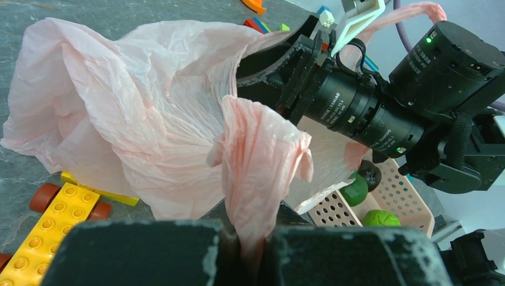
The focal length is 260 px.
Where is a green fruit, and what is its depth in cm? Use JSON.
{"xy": [379, 217], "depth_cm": 44.3}
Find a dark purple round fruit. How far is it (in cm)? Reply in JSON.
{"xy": [368, 171], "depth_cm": 48.2}
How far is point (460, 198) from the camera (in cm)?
71.7
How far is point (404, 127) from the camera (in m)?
0.217
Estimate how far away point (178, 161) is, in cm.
19.7
